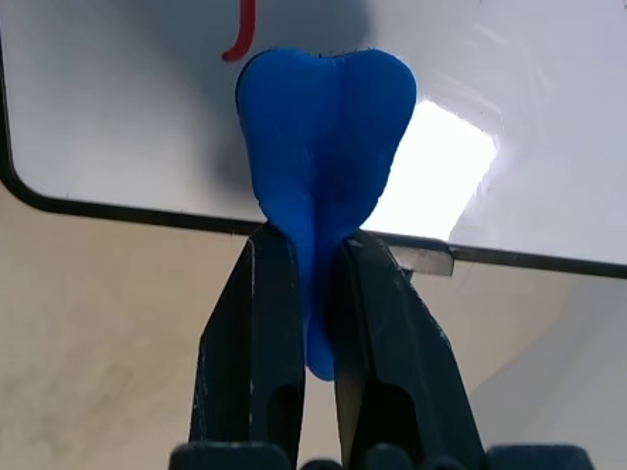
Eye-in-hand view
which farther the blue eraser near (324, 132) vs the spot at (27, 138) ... spot at (27, 138)
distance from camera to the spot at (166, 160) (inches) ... 5
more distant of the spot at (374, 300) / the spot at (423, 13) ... spot at (423, 13)
